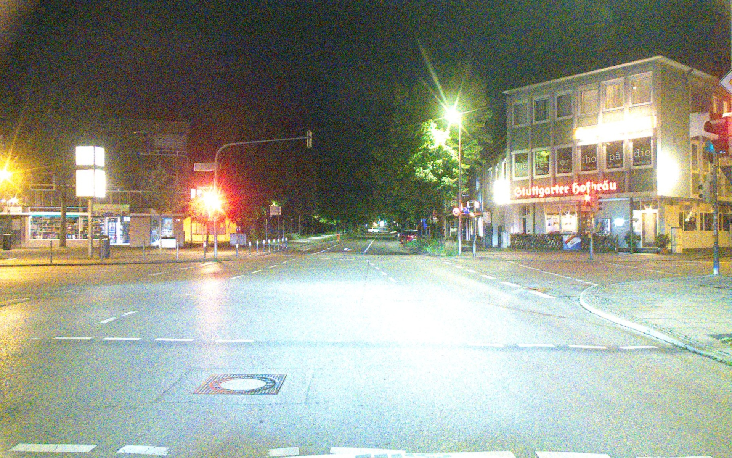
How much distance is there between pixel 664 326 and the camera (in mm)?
9528

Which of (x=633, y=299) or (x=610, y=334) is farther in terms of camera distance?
(x=633, y=299)

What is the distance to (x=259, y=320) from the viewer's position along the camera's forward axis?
33.6 feet

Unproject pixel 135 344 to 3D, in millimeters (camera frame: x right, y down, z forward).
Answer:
(-3107, 1487, 8079)

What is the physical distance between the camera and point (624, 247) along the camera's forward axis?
37096 mm

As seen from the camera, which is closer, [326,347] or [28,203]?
[326,347]

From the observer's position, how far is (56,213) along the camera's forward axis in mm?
49522

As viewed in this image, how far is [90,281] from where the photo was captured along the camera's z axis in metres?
18.8

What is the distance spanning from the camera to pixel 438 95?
40.5 m

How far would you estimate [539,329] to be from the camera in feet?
32.2

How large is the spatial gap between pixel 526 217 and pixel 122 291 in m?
34.2

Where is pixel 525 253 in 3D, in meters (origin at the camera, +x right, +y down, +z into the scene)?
(8.79, 1.57, 35.14)

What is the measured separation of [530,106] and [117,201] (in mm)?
33509

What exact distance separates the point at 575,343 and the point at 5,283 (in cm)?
1664

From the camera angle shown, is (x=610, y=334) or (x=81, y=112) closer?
(x=610, y=334)

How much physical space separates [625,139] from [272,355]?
105 feet

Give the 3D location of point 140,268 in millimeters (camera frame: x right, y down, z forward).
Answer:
(-9367, 1665, 24903)

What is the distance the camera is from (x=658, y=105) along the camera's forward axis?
33321 mm

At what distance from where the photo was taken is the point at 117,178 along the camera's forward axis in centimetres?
4313

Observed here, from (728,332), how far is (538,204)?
3365cm

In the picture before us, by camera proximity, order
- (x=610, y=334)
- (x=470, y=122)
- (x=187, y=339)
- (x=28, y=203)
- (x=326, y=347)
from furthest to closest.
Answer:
(x=28, y=203)
(x=470, y=122)
(x=610, y=334)
(x=187, y=339)
(x=326, y=347)

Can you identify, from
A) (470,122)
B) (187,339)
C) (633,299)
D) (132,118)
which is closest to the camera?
(187,339)

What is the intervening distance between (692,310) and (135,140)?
48300 mm
